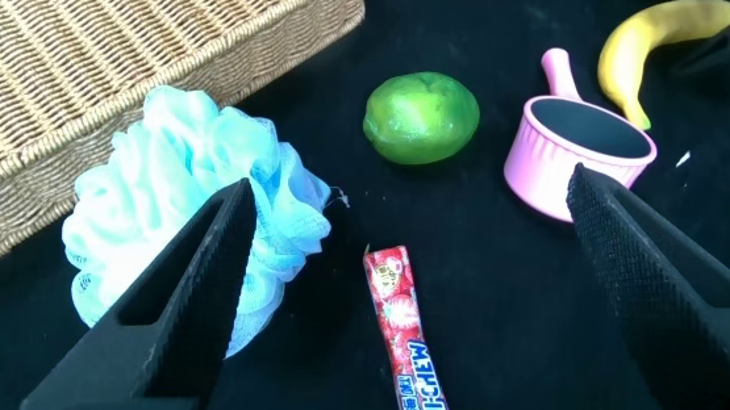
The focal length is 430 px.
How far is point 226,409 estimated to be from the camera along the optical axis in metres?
0.26

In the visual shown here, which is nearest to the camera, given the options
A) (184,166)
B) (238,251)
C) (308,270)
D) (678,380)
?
(678,380)

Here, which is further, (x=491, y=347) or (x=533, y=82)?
(x=533, y=82)

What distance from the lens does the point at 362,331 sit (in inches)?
11.09

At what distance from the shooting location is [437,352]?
0.918 feet

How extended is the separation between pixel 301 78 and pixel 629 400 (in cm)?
33.1

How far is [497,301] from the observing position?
0.29m

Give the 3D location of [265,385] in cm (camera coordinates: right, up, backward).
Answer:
(-6.2, -11.3, -26.7)

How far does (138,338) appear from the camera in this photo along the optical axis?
72 mm

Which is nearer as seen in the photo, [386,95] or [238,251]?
[238,251]

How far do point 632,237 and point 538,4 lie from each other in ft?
1.22

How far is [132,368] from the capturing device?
0.220ft

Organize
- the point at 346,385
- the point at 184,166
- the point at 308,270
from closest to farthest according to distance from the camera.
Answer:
the point at 184,166, the point at 346,385, the point at 308,270

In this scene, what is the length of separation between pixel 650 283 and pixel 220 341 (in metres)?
0.09

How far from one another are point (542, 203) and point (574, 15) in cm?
22.1

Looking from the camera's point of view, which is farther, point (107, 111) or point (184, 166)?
point (107, 111)

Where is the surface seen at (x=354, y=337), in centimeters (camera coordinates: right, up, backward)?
(-0.7, -8.7, -28.0)

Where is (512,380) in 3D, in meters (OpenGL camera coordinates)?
(0.097, -0.116, -0.277)

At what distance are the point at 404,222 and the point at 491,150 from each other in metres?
0.09

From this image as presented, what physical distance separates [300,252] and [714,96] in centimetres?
40.2

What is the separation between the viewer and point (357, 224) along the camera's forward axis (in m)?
0.30

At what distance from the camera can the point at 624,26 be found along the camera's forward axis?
1.152 ft

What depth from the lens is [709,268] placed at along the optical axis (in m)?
0.08
